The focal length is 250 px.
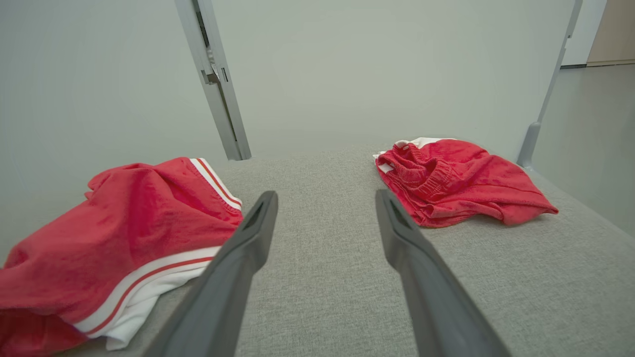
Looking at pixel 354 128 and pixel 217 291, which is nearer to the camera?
pixel 217 291

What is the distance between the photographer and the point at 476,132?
0.803m

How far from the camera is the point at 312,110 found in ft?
2.359

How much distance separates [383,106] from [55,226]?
72.8 centimetres

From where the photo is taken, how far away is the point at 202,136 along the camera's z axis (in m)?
0.728

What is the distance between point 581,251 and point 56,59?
106.0 centimetres

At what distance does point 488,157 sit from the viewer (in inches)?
10.76

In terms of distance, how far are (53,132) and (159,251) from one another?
811 millimetres

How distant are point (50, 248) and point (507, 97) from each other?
1.023 meters

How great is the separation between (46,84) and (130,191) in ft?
2.437

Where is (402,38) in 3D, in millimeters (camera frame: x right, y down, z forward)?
(228, -371, 644)

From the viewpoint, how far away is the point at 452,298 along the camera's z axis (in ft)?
0.201

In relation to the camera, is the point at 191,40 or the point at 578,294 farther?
the point at 191,40

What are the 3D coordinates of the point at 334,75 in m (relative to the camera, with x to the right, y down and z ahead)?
(0.050, -0.282, 0.675)

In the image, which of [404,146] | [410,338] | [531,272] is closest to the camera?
[410,338]

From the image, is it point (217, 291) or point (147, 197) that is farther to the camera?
point (147, 197)

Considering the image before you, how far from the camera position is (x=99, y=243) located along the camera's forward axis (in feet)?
0.558

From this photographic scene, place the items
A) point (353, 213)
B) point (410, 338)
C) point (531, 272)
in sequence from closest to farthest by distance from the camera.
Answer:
1. point (410, 338)
2. point (531, 272)
3. point (353, 213)

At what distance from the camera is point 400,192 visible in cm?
30.8

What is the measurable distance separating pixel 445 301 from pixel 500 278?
0.200 metres

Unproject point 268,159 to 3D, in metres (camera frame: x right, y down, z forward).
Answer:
(-0.088, -0.033, 0.448)

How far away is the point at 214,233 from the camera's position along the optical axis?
0.237 metres

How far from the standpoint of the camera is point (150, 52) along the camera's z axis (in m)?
0.606
